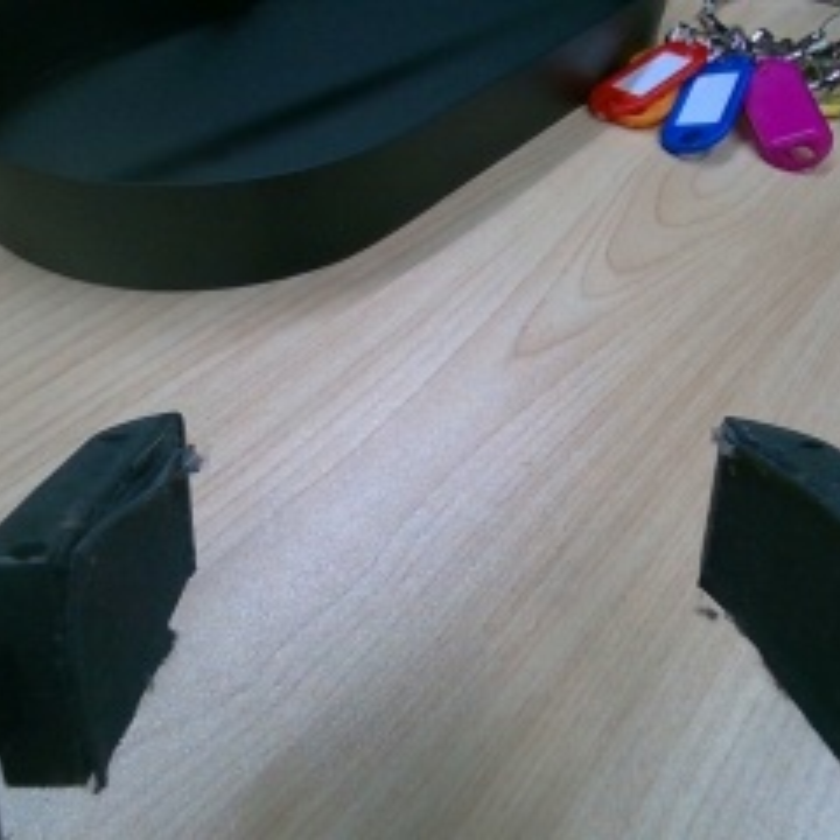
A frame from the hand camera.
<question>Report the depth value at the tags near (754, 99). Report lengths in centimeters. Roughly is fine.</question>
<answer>26 cm</answer>
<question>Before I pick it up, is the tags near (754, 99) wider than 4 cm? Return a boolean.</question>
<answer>false</answer>
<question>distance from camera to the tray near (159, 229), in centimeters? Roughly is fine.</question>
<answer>18 cm</answer>
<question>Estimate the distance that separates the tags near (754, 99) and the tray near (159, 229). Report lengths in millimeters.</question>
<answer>209 mm</answer>
